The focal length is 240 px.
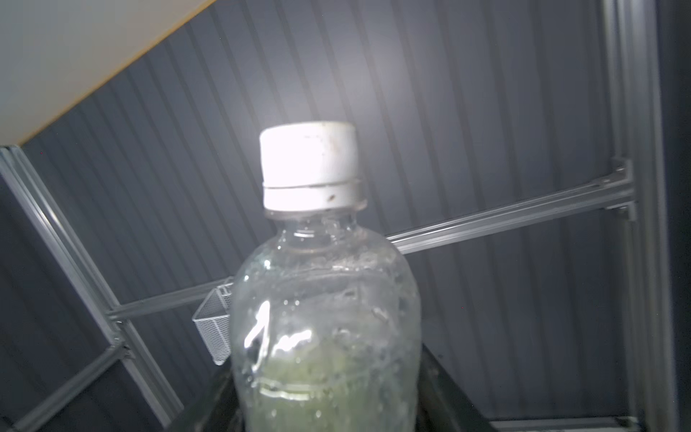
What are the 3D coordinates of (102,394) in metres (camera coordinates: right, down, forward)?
(-0.627, 0.469, 0.658)

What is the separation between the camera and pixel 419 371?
77mm

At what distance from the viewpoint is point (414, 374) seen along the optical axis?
0.067 m

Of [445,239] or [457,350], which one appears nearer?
[445,239]

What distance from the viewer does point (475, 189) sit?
16.18 inches

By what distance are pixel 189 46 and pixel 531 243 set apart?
688mm

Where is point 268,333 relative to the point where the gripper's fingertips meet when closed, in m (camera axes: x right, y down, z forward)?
(-0.014, -0.023, -0.037)

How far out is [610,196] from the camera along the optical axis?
0.360 meters

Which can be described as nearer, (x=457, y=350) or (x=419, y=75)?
(x=419, y=75)

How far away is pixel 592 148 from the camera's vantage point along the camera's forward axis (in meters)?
0.359

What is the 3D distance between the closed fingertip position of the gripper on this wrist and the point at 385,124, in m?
0.374

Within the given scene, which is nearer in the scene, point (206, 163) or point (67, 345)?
point (206, 163)

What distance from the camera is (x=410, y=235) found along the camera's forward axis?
449 millimetres

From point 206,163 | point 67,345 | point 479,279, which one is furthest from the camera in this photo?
point 67,345

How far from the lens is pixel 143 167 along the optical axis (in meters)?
0.541

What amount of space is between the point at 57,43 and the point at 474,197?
0.767 metres

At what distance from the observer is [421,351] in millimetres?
83

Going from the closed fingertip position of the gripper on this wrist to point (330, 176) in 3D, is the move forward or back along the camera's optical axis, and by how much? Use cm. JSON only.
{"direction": "back", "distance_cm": 2.7}

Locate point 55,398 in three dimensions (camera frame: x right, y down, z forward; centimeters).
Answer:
(-65.6, 41.7, 57.0)

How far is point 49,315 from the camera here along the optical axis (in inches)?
23.80

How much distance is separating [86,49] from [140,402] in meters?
0.880

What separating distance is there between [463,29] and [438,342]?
0.545 m

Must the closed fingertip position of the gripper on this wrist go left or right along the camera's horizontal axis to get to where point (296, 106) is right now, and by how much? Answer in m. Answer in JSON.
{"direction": "left", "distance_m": 0.062}

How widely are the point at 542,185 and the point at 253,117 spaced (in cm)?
50.4

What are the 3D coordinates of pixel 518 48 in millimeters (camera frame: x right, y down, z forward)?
(262, -213, 339)

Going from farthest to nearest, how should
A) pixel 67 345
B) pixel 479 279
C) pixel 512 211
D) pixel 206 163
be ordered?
pixel 67 345, pixel 206 163, pixel 479 279, pixel 512 211

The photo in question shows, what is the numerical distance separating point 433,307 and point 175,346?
2.411ft
